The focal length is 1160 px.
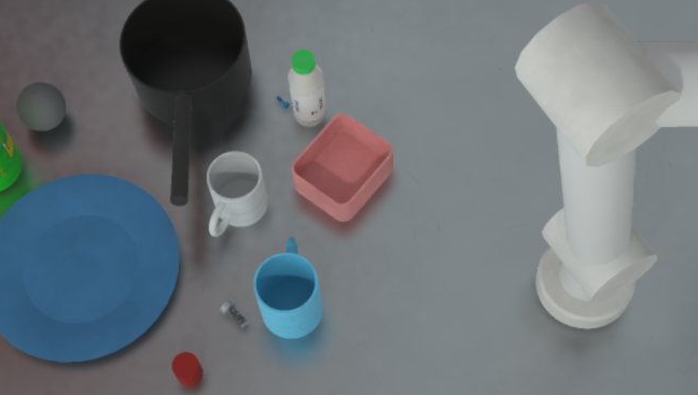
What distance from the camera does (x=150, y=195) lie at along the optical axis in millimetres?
1543

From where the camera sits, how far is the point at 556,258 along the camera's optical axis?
146.0 centimetres

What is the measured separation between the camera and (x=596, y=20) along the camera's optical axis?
3.053 ft

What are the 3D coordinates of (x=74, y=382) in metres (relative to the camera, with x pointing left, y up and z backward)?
(0.345, -0.233, -1.451)

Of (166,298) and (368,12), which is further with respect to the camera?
(368,12)

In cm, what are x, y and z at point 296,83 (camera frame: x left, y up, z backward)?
(6.8, 14.7, -150.5)

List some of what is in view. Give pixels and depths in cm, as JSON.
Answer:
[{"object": "ball", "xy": [41, 107], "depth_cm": 155.6}, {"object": "mug", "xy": [236, 183], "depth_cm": 155.8}, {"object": "bottle", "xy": [307, 89], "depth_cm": 150.9}]

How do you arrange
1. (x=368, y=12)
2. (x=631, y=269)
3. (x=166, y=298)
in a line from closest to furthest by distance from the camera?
(x=631, y=269), (x=166, y=298), (x=368, y=12)

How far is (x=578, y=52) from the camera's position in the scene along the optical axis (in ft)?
3.015

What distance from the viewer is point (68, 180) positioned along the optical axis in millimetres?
1558

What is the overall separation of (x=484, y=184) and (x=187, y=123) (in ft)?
1.304

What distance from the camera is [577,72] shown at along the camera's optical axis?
916 millimetres

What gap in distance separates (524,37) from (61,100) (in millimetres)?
646

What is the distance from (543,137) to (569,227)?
0.341m

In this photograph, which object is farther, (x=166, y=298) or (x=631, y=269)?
(x=166, y=298)

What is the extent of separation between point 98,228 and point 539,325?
0.588 m

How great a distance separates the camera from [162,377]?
4.755 feet

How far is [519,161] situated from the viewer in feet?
5.116
